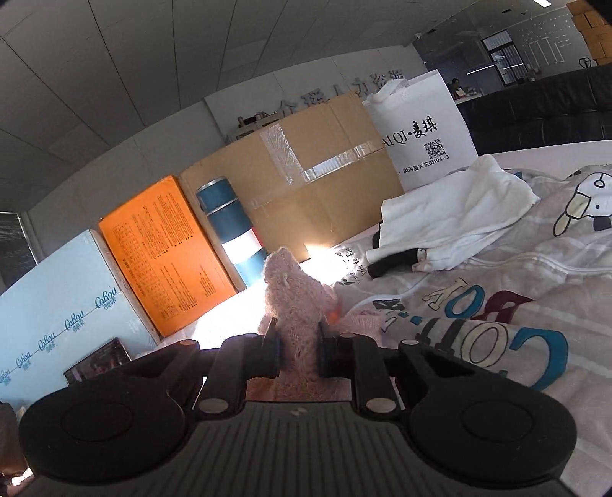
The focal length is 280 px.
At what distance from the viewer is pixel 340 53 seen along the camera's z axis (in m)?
4.140

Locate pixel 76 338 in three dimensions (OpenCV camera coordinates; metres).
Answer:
(-0.429, 0.164, 0.418)

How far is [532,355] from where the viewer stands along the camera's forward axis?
0.118 meters

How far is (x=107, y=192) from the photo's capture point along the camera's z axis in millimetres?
3372

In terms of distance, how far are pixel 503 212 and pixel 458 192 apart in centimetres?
13.4

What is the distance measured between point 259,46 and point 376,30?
7.080 feet

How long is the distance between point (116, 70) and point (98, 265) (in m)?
2.579

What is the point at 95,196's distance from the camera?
3.310 metres

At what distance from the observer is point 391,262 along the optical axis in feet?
1.082

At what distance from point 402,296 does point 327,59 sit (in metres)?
5.188

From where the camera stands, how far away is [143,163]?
352.1 centimetres

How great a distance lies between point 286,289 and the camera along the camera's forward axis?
13.2 centimetres

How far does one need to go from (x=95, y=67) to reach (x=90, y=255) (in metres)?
2.400

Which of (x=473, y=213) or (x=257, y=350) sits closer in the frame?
(x=257, y=350)

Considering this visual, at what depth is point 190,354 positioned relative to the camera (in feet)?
0.271

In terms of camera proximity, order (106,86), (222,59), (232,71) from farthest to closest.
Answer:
(232,71)
(222,59)
(106,86)

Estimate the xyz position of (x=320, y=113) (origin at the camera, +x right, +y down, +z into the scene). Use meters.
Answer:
(0.049, -0.285, 0.527)

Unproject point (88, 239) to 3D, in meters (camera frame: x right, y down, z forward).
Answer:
(-0.396, -0.028, 0.440)

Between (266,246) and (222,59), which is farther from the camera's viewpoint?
(222,59)

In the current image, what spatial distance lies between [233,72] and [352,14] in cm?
184.9

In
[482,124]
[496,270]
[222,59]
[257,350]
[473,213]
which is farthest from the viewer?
[222,59]

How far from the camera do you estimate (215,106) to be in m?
3.713

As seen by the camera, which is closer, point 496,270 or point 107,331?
point 496,270
